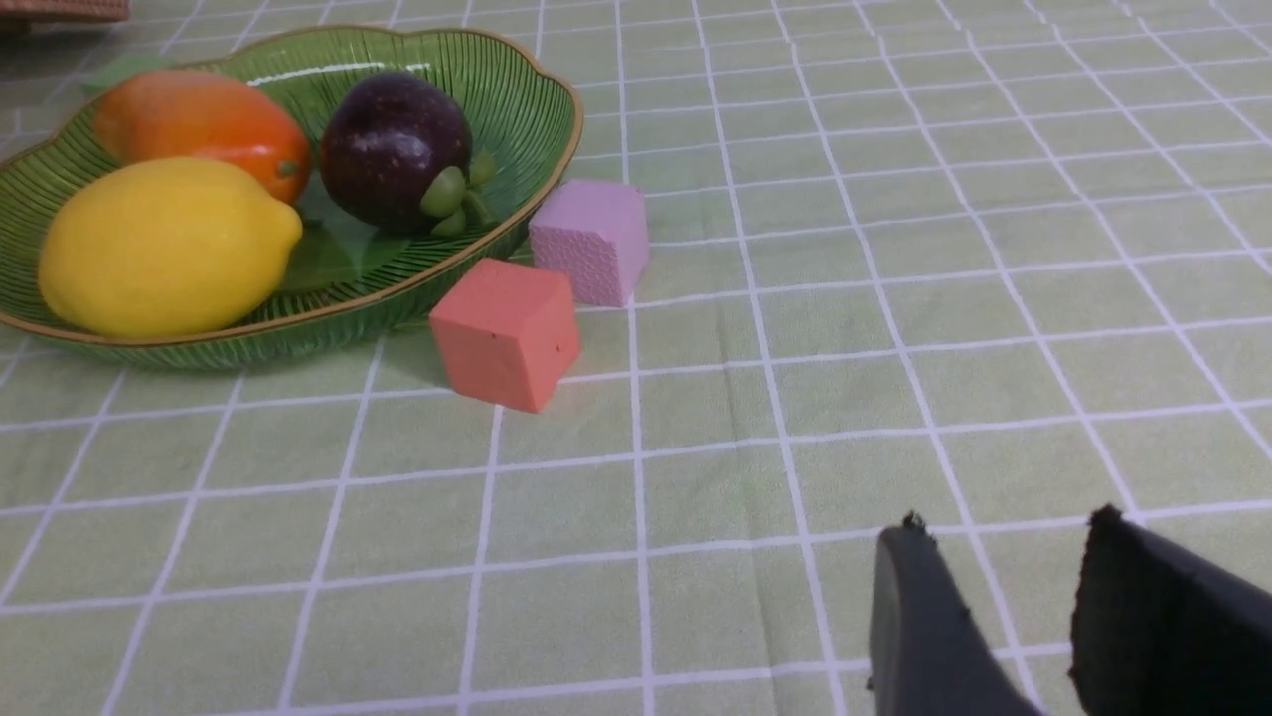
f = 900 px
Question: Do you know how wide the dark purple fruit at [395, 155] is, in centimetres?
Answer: 6.3cm

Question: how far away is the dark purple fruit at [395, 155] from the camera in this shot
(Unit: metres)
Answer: 0.355m

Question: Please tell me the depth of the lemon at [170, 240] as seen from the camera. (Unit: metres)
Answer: 0.306m

